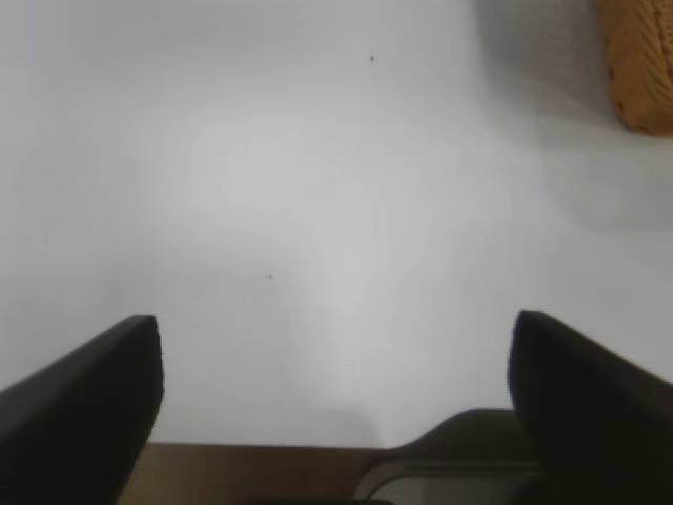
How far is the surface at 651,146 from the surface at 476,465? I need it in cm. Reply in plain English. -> 23.6 centimeters or so.
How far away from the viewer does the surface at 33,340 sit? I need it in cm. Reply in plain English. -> I'd say 32.2 centimeters.
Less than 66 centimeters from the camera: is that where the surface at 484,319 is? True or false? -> True.
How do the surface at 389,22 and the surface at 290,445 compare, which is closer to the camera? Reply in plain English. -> The surface at 290,445, it seems.
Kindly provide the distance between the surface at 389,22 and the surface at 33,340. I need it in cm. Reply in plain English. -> Approximately 30.6 centimeters.
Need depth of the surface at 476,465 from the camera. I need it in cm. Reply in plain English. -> Roughly 31.0 centimeters from the viewpoint.
